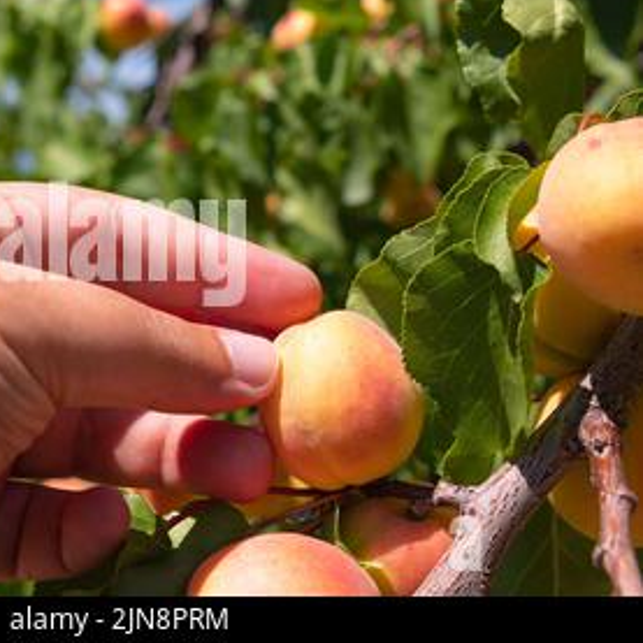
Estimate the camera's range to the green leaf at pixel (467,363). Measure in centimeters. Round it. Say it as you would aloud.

Forty-nine centimetres.

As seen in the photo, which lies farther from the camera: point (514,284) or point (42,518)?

Point (42,518).

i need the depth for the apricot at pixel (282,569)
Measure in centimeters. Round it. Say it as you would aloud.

Forty-seven centimetres.

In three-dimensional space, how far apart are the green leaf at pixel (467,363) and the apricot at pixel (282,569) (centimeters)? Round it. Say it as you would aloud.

Eight centimetres.

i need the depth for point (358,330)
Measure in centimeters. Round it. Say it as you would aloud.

Fifty-two centimetres.

